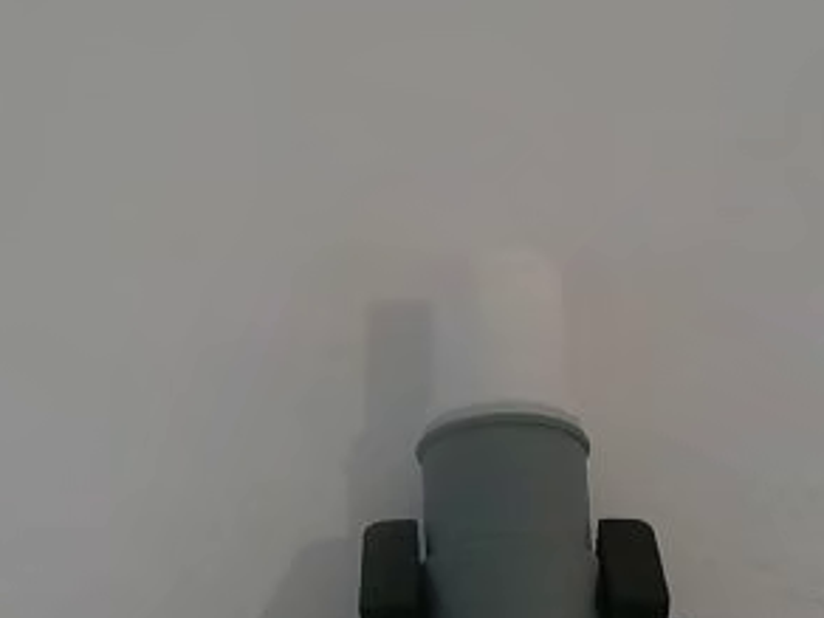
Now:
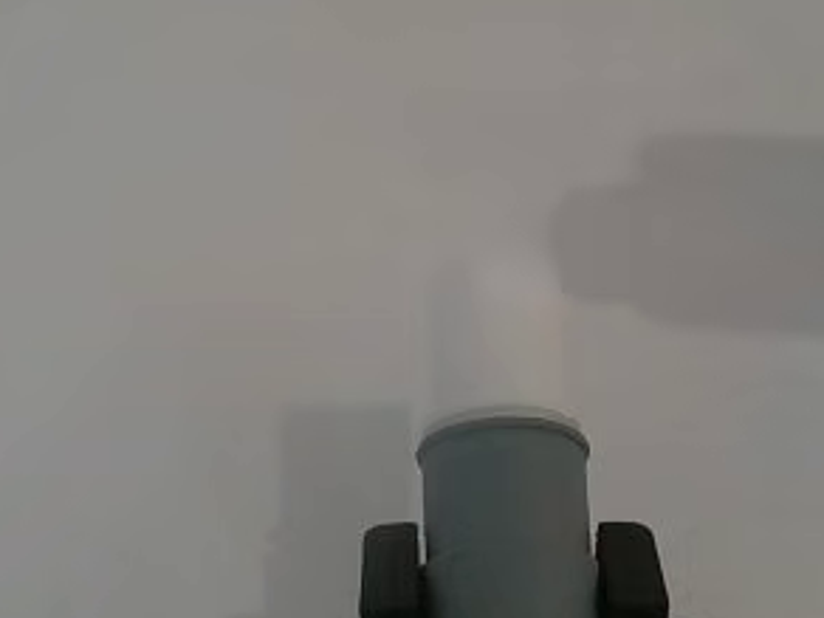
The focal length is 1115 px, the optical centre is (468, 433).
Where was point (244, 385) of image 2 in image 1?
[326, 283]
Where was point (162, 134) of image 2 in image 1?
[266, 1]
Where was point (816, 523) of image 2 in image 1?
out of view
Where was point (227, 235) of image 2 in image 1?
[325, 120]
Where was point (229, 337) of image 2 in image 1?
[316, 229]
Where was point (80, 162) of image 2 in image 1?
[173, 18]
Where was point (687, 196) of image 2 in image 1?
out of view
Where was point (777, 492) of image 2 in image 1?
out of view
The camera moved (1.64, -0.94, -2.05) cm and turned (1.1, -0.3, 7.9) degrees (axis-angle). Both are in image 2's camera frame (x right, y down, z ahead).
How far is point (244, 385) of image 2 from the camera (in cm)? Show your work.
Match in image 1: (326, 283)
Lens distortion: small
Without the rotation = (326, 283) rotated by (-1.1, 0.3, -7.9) degrees = (314, 325)
Parallax in x = 314 − 244 = 70 px
Pixels from centre = 314 − 468 = -154 px
Depth = (focal length × move right − pixels from centre × move ahead) ÷ parallax = (1115 × 1.64 − (-154) × (-2.05)) ÷ 70 = (1828.6 − 315.7) ÷ 70 = 1512.9 ÷ 70 = 21.6 cm
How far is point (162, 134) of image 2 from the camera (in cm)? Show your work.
Match in image 1: (266, 1)
Lens distortion: small
Without the rotation = (266, 1) rotated by (-1.1, 0.3, -7.9) degrees = (218, 57)
Parallax in y = 57 − 134 = -77 px
Pixels from centre = 57 − 433 = -376 px
Depth = (focal length × move down − pixels from centre × move ahead) ÷ parallax = (1115 × (-0.94) − (-376) × (-2.05)) ÷ (-77) = (-1048.1 − 770.8) ÷ (-77) = -1818.9 ÷ (-77) = 23.6 cm
